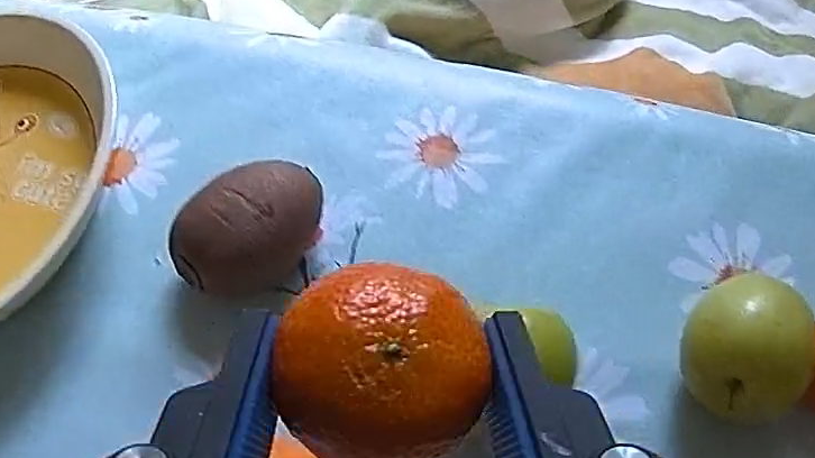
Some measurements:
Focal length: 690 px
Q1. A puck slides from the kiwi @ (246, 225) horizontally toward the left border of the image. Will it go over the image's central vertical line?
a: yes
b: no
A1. b: no

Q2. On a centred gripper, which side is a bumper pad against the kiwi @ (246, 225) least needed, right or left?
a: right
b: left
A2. a: right

